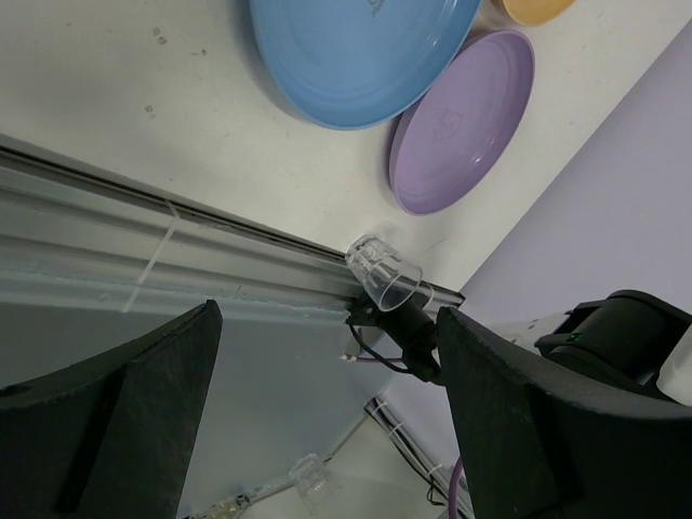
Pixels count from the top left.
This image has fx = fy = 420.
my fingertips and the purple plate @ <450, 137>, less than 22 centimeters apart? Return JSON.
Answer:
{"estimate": false}
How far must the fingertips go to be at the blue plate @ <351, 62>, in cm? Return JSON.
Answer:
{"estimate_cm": 23.2}
